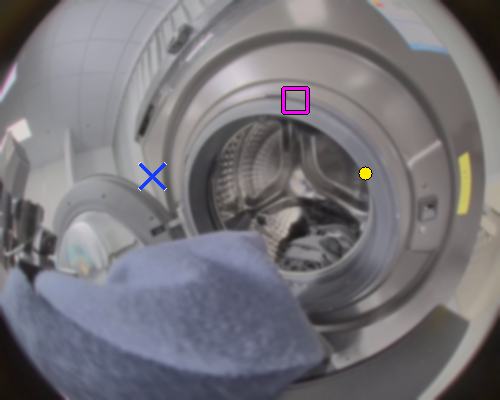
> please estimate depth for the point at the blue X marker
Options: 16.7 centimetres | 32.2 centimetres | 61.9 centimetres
32.2 centimetres
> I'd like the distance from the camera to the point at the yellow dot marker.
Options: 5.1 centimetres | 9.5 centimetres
9.5 centimetres
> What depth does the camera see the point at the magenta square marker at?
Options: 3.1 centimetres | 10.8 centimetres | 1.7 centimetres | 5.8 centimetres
10.8 centimetres
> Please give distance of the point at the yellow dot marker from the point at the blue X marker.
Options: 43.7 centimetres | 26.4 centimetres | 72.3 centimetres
43.7 centimetres
